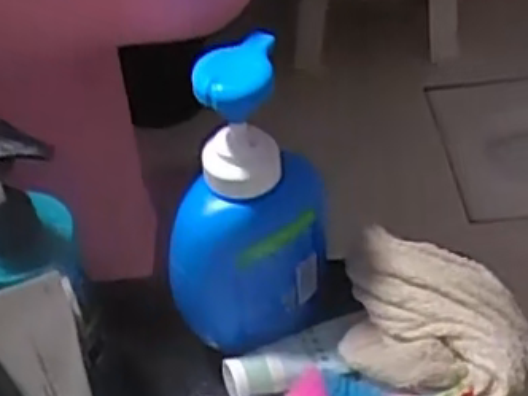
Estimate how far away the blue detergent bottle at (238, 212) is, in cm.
57.5
